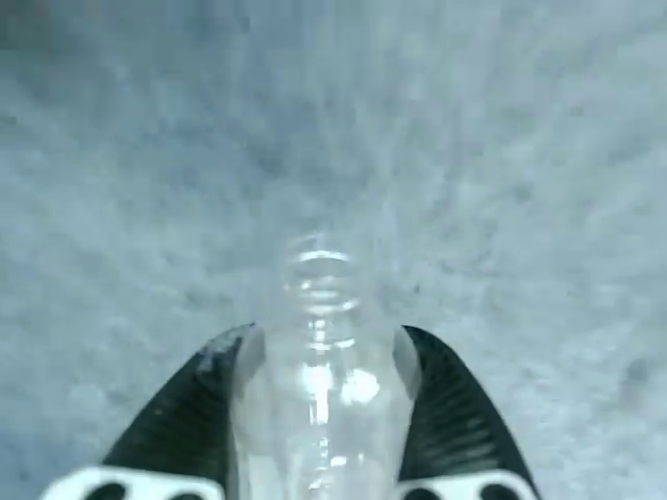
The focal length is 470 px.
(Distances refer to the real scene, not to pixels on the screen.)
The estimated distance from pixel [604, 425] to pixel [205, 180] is eighteen centimetres.
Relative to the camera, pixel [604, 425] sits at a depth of nineteen centimetres.
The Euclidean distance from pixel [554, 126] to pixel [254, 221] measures ten centimetres.
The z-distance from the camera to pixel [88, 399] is eighteen centimetres.
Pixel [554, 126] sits fourteen centimetres from the camera.
